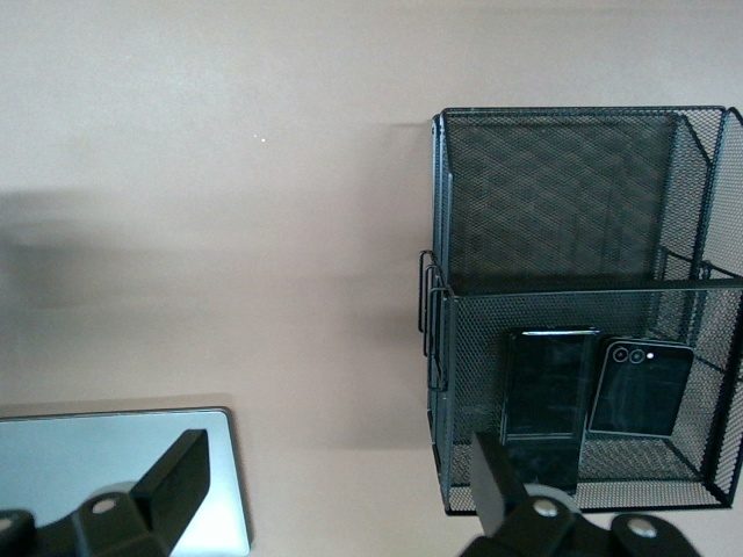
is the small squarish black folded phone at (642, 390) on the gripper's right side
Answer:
Yes.
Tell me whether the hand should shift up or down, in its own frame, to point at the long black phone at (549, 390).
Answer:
Down.
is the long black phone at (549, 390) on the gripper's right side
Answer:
Yes.
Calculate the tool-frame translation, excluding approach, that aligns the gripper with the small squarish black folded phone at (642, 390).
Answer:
230 mm right; 52 mm down.
